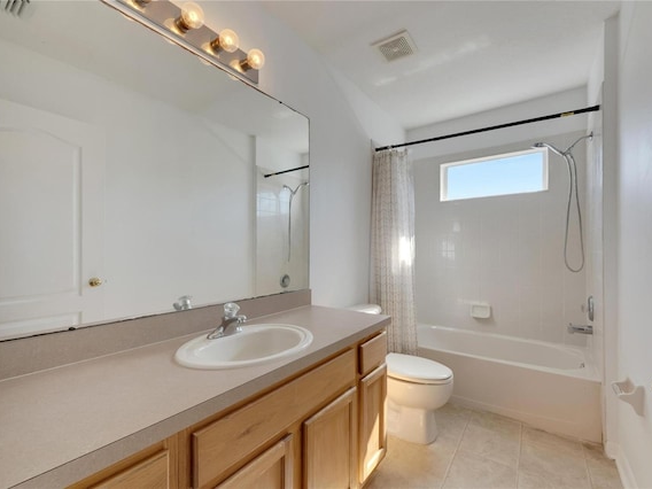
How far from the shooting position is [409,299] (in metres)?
2.46

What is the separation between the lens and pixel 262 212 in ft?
5.42

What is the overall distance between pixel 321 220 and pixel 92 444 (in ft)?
5.40

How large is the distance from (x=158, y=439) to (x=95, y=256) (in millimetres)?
683

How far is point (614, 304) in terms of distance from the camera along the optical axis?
170 centimetres

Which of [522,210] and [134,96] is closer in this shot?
[134,96]

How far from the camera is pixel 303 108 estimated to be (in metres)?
1.92

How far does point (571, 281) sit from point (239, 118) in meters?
2.84

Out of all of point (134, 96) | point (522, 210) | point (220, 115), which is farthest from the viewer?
point (522, 210)

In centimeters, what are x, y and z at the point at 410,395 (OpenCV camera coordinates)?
(53, 95, 184)

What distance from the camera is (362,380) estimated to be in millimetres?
1348

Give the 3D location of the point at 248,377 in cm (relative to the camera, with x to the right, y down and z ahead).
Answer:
(-22, 37, 85)

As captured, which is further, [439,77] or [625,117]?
[439,77]

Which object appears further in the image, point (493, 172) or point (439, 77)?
point (493, 172)

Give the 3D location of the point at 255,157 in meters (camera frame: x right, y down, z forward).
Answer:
(-0.38, -0.47, 1.62)

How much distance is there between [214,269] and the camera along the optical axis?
139 cm

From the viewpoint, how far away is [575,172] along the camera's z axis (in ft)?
7.95

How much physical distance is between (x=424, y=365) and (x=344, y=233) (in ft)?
3.59

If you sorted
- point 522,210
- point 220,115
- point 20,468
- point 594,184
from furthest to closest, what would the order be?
1. point 522,210
2. point 594,184
3. point 220,115
4. point 20,468

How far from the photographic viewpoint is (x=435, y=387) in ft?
5.89

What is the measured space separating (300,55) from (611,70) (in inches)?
73.8

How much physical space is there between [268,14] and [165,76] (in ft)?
2.67

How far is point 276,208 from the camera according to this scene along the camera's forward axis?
1.73m
